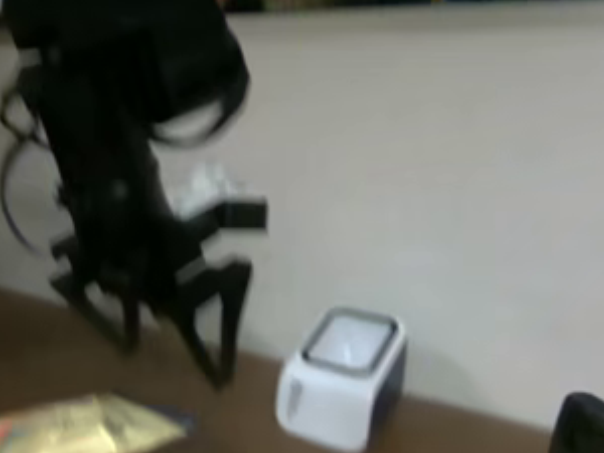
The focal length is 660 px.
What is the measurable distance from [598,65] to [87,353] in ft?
1.977

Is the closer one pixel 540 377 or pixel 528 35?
pixel 528 35

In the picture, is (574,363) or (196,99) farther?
(574,363)

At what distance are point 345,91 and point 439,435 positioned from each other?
34.6 cm

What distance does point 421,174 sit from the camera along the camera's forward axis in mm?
664

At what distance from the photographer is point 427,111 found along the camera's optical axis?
25.56 inches

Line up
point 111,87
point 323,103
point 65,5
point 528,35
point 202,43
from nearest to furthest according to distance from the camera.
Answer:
point 65,5 < point 111,87 < point 202,43 < point 528,35 < point 323,103

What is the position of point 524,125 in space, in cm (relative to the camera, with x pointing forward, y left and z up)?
(61.3, -20.0, 9.3)

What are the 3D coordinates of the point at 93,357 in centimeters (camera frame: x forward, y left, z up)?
(74.4, 24.2, -15.1)

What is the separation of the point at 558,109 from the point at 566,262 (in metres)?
0.139

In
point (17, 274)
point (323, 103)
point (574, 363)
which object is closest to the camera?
point (574, 363)

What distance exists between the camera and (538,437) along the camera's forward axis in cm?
63.2

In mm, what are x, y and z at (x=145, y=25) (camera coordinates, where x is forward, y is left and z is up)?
(351, 87, 112)

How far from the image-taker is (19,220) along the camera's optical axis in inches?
37.16

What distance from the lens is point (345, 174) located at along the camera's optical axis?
70.1 cm

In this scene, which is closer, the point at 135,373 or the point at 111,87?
the point at 111,87

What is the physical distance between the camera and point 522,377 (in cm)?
66.1

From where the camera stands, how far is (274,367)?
0.741m

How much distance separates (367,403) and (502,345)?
0.168 meters

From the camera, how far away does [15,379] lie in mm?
676

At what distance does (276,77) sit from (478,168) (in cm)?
23.4

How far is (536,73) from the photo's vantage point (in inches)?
23.60

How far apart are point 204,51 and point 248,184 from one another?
377 millimetres
